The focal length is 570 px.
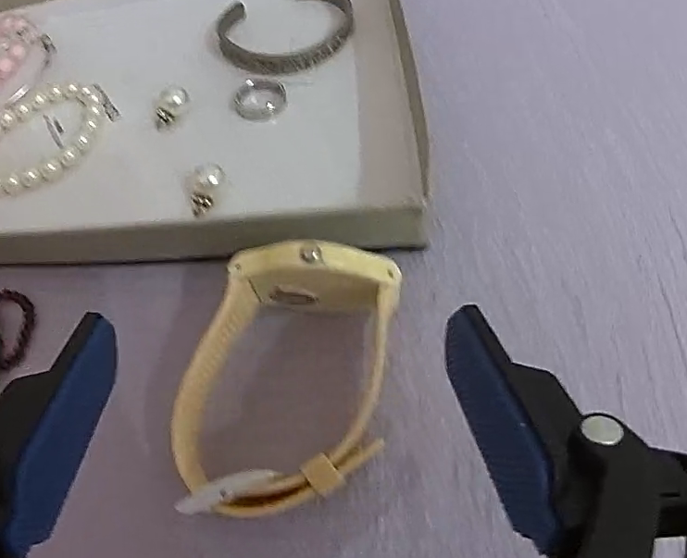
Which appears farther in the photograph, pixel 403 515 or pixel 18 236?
pixel 18 236

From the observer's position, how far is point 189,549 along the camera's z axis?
0.146 m

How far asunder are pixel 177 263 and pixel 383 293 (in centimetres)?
8.2

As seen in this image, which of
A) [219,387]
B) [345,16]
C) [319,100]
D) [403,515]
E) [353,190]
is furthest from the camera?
[345,16]

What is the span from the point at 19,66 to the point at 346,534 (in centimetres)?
28.9

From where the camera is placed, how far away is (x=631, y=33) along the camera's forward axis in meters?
0.244

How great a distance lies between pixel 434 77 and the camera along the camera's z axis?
0.236 meters

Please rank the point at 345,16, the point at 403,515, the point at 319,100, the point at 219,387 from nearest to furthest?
the point at 403,515, the point at 219,387, the point at 319,100, the point at 345,16

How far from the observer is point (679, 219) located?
188 mm

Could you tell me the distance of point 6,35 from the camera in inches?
10.93

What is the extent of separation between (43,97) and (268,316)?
0.175 meters

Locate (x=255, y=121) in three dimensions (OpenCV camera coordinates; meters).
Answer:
(-0.037, -0.065, 0.229)

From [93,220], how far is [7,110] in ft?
0.345

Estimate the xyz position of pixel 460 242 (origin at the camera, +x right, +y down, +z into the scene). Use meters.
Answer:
(0.040, -0.012, 0.193)

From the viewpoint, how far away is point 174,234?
0.575 feet

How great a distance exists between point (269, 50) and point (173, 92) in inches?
2.12

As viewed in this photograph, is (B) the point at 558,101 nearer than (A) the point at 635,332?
No

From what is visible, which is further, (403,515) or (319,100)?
(319,100)

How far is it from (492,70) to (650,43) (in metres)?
0.093

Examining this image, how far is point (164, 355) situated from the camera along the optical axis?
0.585ft

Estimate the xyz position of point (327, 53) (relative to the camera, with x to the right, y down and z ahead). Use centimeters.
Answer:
(-0.6, -10.1, 24.3)

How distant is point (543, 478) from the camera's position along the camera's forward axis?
0.073 m

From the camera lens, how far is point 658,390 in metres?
0.158
